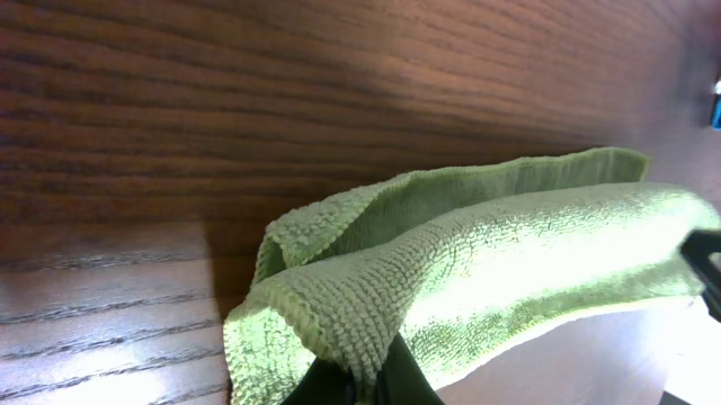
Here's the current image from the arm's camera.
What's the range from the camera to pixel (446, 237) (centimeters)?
13.0 cm
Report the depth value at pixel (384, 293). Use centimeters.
8.6 cm
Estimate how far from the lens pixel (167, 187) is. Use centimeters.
9.5 cm
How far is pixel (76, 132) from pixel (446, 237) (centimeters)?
10.9 cm
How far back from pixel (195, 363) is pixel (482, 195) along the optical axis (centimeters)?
5.8 cm
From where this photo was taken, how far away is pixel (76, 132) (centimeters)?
8.1 cm
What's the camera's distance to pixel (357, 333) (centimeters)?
7.3 cm
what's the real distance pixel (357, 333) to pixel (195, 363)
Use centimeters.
6.8 cm
